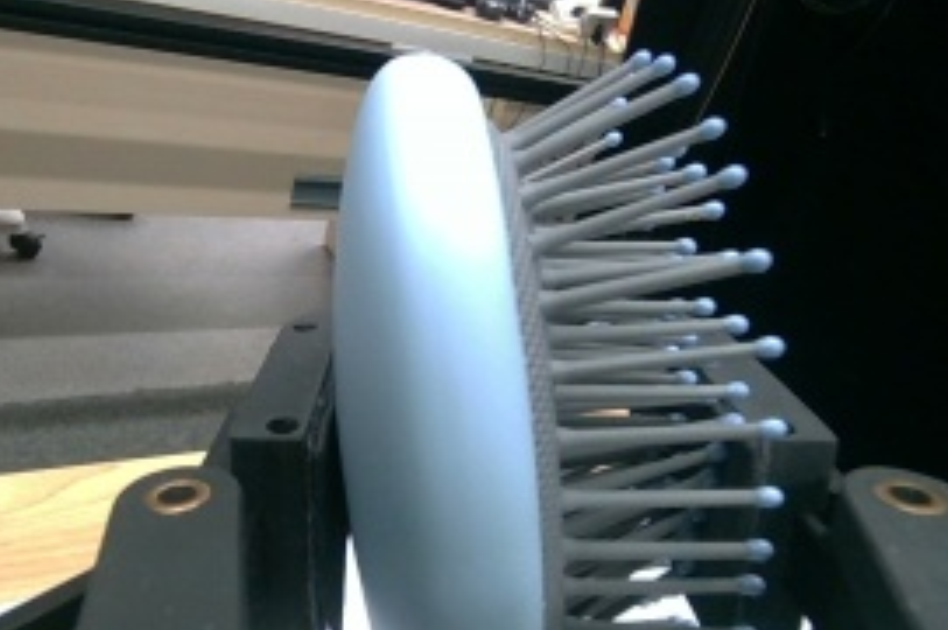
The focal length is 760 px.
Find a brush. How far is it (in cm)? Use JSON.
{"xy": [540, 421], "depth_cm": 7.1}
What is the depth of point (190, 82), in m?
1.23
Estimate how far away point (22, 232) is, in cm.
169.4
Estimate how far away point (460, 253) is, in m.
0.07
